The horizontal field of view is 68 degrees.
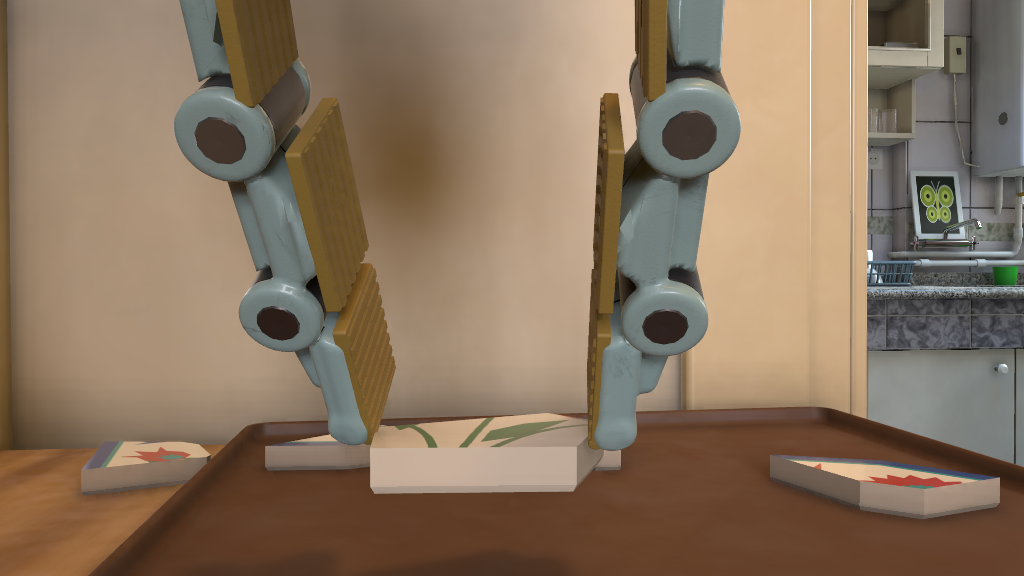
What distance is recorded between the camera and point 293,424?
0.445 metres

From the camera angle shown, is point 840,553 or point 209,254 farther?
point 209,254

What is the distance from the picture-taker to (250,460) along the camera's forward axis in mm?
394

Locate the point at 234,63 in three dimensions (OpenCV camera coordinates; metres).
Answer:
(-0.056, -0.045, 0.154)

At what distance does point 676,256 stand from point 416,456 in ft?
0.276

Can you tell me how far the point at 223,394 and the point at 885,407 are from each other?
7.386 feet

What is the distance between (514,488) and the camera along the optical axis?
20.1cm

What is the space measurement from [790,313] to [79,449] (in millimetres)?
440

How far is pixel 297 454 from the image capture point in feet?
1.224

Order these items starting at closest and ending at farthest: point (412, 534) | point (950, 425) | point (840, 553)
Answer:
point (840, 553) → point (412, 534) → point (950, 425)

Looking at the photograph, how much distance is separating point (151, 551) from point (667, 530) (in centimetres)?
18.1

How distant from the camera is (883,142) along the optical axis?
2939 millimetres

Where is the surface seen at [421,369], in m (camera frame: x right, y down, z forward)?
(-0.058, 0.052, 0.489)

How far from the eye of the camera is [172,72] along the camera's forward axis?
1.541ft

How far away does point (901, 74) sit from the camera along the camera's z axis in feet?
9.135

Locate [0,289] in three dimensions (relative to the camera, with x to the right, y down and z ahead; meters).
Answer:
(-0.301, 0.001, 0.451)

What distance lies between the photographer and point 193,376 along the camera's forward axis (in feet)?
1.554

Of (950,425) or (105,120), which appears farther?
(950,425)

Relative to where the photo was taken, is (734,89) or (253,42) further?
(734,89)

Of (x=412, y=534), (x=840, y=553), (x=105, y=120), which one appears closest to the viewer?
(x=840, y=553)

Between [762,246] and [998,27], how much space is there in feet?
9.785

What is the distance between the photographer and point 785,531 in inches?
11.09

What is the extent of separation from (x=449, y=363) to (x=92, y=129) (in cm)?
26.0
